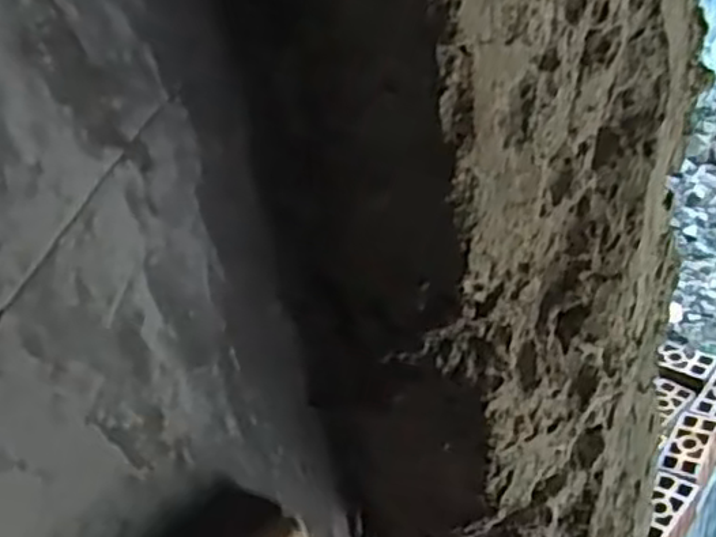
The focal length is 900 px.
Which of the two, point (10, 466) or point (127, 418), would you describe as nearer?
point (10, 466)

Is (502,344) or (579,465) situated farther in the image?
(579,465)

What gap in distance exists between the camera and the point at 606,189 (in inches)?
16.18

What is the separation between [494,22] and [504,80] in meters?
0.02

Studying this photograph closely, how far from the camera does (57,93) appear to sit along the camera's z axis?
288mm

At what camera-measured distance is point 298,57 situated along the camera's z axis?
32.5cm

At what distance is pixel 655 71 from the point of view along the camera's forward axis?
404 millimetres

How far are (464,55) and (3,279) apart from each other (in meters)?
0.15

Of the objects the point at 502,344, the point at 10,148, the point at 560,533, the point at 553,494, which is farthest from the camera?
the point at 560,533

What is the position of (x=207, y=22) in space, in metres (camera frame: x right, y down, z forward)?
(-0.046, -0.078, 0.319)

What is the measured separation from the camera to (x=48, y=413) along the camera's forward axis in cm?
30.7

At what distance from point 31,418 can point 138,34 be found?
0.12m

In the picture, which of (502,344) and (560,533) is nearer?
(502,344)

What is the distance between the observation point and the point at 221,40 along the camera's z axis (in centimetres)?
32.3

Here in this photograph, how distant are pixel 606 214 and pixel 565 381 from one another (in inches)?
3.12

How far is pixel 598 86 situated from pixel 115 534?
0.829 ft

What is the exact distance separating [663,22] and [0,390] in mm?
291

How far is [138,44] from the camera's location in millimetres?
304

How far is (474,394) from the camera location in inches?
14.42

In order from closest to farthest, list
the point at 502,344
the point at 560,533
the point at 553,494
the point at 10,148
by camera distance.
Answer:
the point at 10,148
the point at 502,344
the point at 553,494
the point at 560,533

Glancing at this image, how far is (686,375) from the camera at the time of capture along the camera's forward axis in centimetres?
262.0

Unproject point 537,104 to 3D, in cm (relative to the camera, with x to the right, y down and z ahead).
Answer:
(6.6, -5.9, 32.9)

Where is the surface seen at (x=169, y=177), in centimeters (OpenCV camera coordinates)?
(-6.0, -2.9, 32.3)
